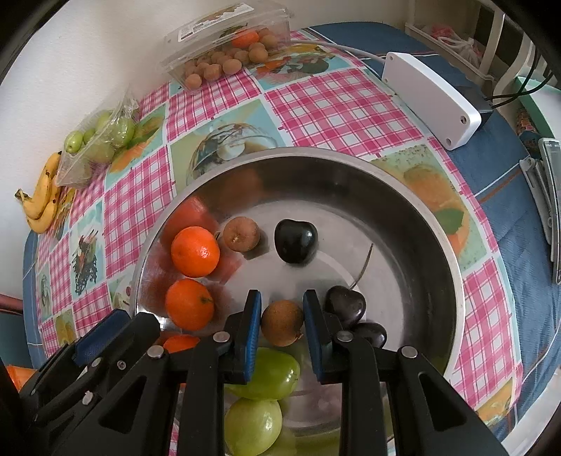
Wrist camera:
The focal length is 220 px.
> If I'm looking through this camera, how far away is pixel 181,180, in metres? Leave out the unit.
0.192
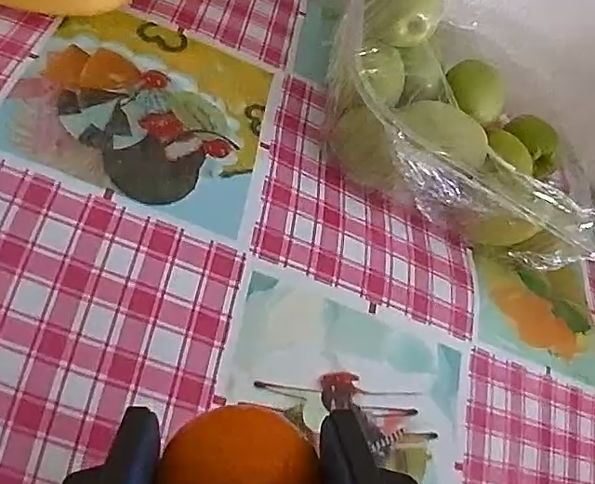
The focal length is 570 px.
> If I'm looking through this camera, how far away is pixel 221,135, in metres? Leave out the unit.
0.262
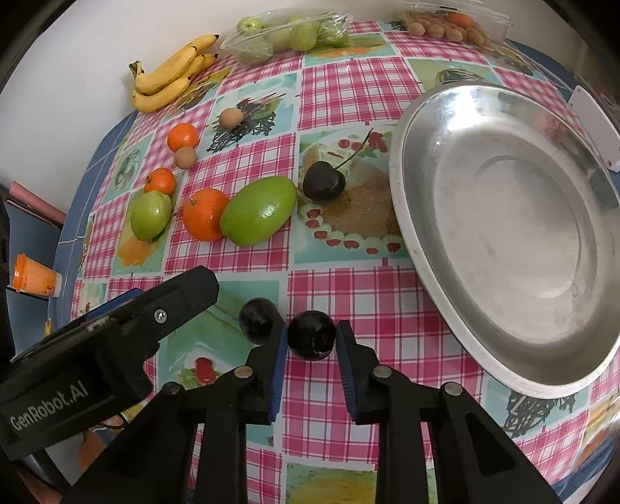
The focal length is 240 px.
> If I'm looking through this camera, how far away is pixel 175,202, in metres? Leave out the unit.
0.210
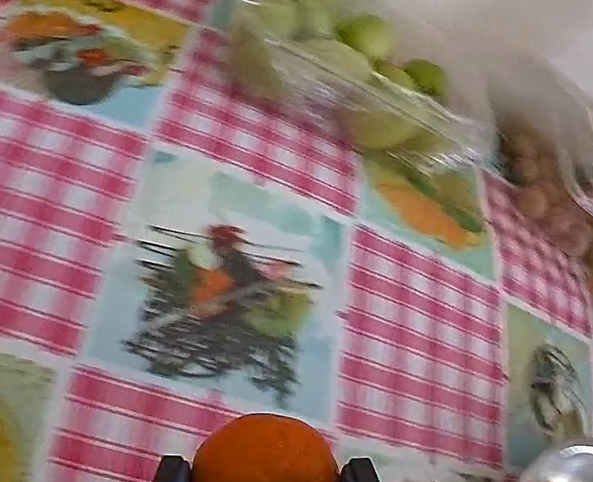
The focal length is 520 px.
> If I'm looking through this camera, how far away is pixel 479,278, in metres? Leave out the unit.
0.336
